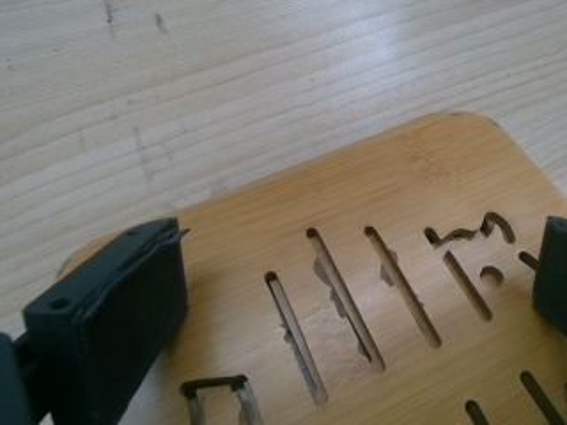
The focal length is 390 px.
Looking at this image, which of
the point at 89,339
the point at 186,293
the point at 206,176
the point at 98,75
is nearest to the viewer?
the point at 89,339

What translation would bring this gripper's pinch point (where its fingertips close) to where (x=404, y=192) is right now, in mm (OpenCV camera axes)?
(17, -14, 2)

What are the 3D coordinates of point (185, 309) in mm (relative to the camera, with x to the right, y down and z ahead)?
(-25, 24, 100)

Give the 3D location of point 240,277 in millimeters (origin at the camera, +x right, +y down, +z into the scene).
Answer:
(-11, 17, 106)

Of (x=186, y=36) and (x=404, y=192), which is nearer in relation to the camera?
(x=404, y=192)

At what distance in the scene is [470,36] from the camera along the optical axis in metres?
0.160

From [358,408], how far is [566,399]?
4.9 centimetres

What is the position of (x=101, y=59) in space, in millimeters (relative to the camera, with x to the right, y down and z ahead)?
(-75, -64, 167)

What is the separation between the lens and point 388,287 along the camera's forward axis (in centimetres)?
10.0

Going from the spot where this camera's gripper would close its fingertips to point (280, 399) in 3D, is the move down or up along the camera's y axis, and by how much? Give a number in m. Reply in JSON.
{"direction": "down", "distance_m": 0.036}

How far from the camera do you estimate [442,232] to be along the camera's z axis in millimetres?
107

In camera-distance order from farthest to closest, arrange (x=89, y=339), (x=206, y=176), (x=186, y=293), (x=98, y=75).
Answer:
(x=98, y=75)
(x=206, y=176)
(x=186, y=293)
(x=89, y=339)

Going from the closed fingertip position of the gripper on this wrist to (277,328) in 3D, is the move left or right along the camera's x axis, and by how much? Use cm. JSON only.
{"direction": "left", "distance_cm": 2.2}

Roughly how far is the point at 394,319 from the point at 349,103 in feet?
0.278

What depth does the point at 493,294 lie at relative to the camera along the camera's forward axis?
97 mm

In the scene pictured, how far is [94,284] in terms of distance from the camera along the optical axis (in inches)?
2.48

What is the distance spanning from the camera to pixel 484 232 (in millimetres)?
106

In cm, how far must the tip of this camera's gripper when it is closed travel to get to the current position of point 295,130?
5.0

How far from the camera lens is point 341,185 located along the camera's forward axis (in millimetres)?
118

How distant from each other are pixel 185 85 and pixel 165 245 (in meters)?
0.097

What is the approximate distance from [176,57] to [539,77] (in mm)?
149

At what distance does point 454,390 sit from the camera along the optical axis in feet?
0.284

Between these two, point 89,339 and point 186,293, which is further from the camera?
point 186,293

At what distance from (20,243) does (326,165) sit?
0.321ft

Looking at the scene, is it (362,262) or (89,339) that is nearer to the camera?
(89,339)

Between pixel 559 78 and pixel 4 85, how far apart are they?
0.222m

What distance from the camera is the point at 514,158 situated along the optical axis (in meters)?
0.116
